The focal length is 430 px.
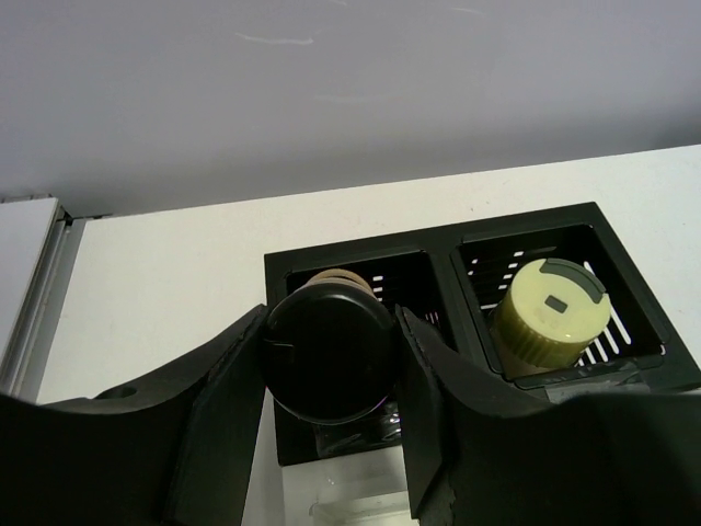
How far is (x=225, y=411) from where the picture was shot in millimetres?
94

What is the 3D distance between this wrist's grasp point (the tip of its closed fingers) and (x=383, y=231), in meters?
0.26

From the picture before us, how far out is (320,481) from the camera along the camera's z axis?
0.17m

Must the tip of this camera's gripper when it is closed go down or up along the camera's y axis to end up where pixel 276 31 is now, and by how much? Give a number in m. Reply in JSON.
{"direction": "up", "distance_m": 0.203}

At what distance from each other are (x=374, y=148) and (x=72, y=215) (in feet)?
1.10

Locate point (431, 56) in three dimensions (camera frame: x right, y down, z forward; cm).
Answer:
(6.9, -18.3, 36.7)

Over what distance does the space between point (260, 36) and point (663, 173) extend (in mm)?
400

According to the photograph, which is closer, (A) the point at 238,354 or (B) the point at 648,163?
(A) the point at 238,354

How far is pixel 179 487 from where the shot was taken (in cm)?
6.9

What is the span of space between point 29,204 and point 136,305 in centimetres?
17.8

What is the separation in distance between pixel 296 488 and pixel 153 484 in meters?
0.12

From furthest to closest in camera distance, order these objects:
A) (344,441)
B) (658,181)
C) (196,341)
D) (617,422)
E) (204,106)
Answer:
(658,181), (204,106), (196,341), (344,441), (617,422)

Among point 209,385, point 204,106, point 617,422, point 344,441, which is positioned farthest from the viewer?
point 204,106

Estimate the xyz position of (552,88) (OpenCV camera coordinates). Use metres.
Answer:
(0.194, -0.174, 0.408)

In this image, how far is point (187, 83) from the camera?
361 mm

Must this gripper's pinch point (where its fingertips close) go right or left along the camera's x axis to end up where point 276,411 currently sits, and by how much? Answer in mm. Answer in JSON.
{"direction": "left", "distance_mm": 26}

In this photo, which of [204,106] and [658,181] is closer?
[204,106]

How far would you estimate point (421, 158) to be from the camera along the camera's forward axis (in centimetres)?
46.0

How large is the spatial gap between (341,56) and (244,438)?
0.33 meters

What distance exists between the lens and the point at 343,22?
33.5cm

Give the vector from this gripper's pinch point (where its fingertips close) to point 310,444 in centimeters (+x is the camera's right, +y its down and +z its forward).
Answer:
(-1.0, 5.6, 2.8)

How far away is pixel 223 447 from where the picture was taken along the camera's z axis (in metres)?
0.09

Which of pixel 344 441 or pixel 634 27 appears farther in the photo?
pixel 634 27

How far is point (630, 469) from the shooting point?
0.103 feet

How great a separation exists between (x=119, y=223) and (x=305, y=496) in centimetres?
35.7

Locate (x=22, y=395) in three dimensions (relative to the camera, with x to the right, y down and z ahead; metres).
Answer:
(-0.257, 0.098, 0.332)

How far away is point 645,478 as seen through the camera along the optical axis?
0.03 meters
